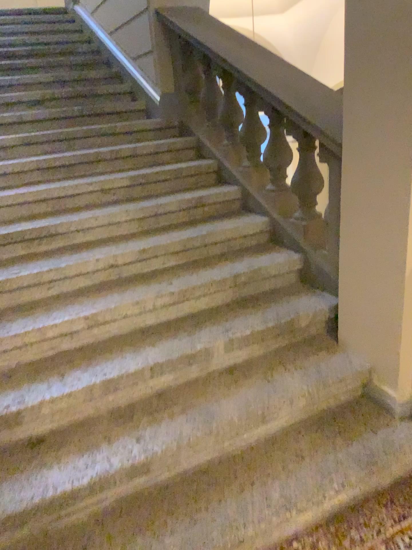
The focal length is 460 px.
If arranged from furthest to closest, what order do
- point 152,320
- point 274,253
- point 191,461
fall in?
1. point 274,253
2. point 152,320
3. point 191,461

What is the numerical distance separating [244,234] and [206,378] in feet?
3.28

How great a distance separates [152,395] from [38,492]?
1.91 ft

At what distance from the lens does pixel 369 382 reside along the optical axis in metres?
2.01

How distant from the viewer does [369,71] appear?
1662 millimetres

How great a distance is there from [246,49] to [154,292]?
1.72m

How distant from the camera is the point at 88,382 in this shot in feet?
6.11

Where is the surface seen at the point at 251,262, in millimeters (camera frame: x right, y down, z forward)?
(257, -38, 2555)

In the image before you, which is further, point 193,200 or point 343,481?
point 193,200

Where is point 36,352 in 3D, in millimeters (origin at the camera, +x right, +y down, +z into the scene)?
(-743, 367, 2014)

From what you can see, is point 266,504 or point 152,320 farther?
point 152,320

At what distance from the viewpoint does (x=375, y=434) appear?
1.87 m

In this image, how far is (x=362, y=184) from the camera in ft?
5.95

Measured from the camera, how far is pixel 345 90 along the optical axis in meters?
1.80

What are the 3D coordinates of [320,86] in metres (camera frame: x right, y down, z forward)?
(0.62, -1.00, 2.49)

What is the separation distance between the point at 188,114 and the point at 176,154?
42 centimetres

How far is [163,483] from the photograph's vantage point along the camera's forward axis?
1.69 meters

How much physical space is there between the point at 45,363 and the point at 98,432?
43 cm

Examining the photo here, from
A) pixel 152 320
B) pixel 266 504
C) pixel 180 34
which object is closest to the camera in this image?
pixel 266 504

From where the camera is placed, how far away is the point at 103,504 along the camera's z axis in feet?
5.30

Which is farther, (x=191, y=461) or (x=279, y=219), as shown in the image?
(x=279, y=219)

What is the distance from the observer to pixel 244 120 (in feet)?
9.51

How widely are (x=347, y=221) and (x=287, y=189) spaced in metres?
0.82
